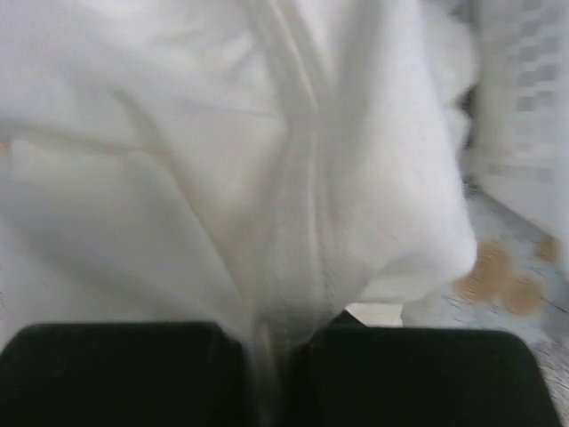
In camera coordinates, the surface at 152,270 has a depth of 0.196 meters.
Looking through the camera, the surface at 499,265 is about 0.242 meters away.
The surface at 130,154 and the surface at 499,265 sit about 0.250 meters from each other.
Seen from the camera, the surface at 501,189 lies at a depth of 0.185 meters.
